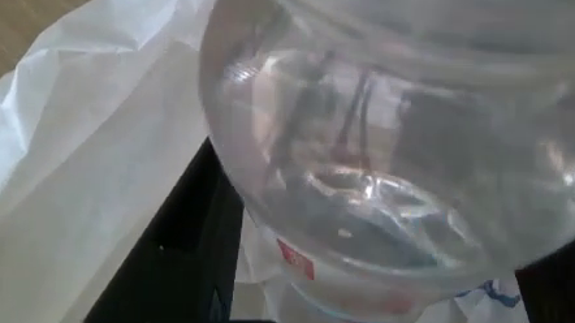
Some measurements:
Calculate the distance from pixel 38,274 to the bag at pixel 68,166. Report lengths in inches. 1.7 in
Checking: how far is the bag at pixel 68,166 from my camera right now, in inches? 5.8 in
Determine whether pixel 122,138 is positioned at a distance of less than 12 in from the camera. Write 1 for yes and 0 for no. 1
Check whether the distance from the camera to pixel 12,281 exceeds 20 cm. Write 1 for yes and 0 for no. 0
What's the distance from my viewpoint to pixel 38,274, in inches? 6.3 in
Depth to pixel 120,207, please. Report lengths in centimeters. 16.0 cm
